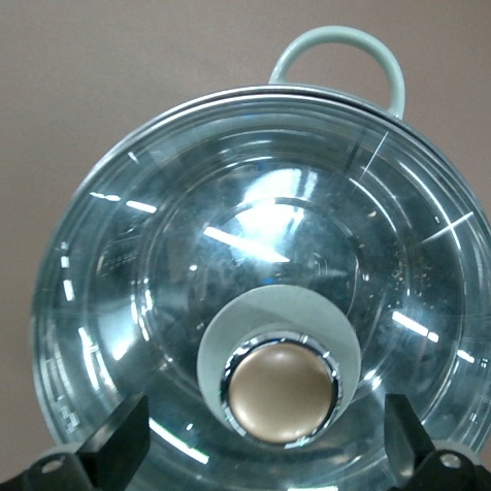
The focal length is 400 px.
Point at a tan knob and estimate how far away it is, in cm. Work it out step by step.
Pixel: (281, 392)
Edge pixels: (239, 423), (324, 362)
Span in the image = √((324 - 239)² + (423 - 362)²) = 105 px
Actual span ≈ 3.8 cm
Depth = focal length × actual span / span in the image = 400 × 3.8 / 105 = 14.5 cm
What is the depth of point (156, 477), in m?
0.21
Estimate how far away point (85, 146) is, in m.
0.32
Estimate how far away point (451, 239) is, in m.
0.21
